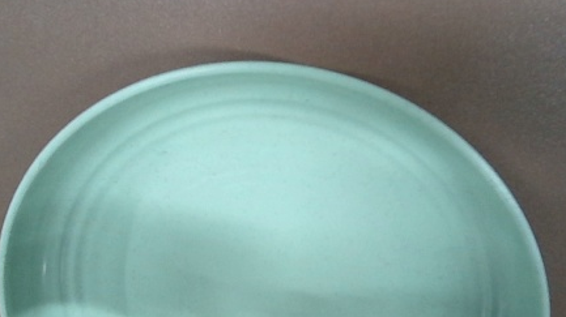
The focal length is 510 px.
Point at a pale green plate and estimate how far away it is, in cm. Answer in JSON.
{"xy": [239, 204], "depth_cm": 18.9}
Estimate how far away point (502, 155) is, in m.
0.175
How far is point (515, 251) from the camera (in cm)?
16.3
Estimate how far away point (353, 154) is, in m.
0.175
